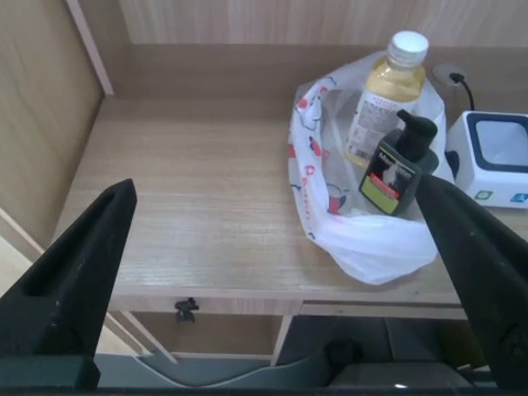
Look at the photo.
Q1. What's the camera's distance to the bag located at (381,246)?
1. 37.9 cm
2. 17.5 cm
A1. 1

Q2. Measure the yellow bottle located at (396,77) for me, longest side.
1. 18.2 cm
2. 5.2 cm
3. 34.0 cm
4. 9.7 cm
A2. 1

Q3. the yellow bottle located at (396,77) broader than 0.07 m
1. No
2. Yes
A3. 1

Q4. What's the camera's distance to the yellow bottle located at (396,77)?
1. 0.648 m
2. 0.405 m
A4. 2

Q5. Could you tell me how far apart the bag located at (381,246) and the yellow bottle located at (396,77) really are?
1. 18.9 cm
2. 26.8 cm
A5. 1

